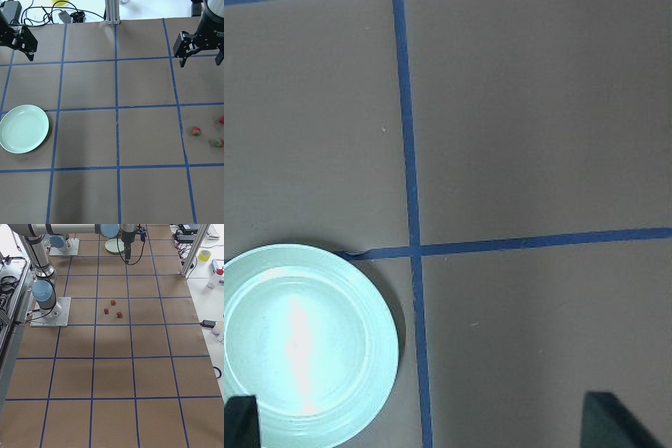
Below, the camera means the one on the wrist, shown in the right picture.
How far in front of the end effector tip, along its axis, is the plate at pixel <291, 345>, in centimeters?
33.8

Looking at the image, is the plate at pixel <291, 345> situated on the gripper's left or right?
left

